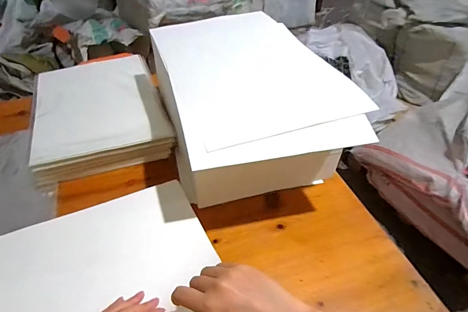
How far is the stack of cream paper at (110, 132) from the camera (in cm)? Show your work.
Edges: (28, 167), (172, 125)
Actual size ~ 33.6 cm
Size in the image = sqrt((172 - 28)**2 + (167 - 125)**2) = 150 px
Focal length ~ 330 px
Distance from the camera = focal length * actual size / size in the image = 330 * 33.6 / 150 = 73.9 cm
